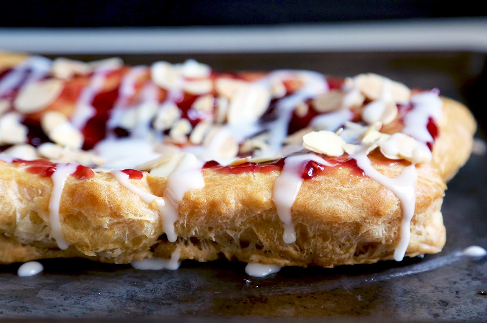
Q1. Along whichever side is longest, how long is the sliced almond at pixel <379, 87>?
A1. 0.021 m

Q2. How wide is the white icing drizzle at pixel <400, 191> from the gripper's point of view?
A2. 0.006 m

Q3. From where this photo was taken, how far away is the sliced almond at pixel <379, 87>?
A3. 0.292 m

